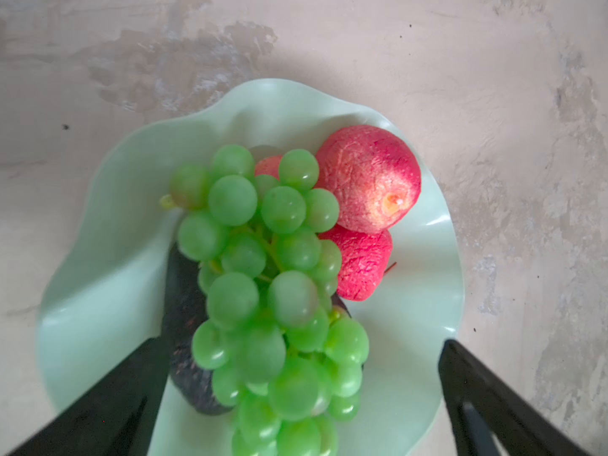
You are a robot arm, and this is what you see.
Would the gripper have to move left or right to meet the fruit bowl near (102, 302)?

left

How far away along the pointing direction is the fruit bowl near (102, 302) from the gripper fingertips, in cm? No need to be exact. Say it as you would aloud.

four centimetres

